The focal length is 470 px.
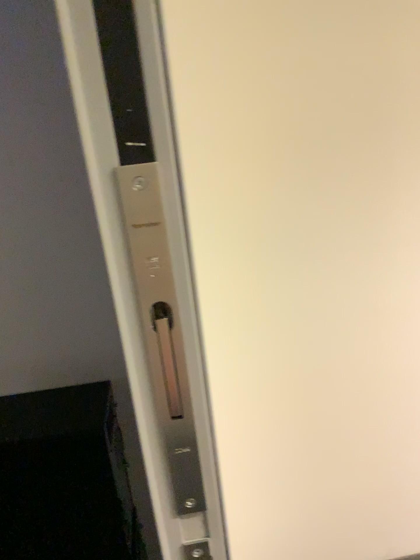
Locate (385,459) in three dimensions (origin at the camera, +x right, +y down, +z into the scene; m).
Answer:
(0.58, 0.61, 1.54)

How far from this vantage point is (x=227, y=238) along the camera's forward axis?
1.22 meters

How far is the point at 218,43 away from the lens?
1056 millimetres

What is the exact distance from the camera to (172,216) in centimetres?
36

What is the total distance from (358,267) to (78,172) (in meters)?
0.78

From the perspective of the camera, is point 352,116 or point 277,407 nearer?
point 352,116

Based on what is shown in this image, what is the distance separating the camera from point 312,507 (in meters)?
1.57

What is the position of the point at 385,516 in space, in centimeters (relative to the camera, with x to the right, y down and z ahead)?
(61, 85, 163)

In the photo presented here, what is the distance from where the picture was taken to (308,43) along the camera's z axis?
108 cm

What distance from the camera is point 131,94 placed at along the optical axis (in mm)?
326

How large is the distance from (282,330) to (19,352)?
72cm

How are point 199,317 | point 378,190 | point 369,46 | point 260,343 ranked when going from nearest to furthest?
point 199,317 → point 369,46 → point 378,190 → point 260,343

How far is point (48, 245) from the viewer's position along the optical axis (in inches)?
45.7

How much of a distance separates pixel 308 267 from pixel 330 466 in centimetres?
70

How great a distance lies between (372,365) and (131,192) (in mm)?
1248

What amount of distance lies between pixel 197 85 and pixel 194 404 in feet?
2.90

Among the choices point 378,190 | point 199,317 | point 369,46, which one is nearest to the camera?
point 199,317

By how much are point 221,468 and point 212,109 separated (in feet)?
3.40

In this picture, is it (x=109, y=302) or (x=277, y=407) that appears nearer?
(x=109, y=302)

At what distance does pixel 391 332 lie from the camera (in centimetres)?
138

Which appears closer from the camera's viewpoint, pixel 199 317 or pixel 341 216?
pixel 199 317

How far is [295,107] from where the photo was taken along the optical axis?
1123 mm

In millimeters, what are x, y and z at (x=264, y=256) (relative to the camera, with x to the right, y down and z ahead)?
(149, -48, 1245)
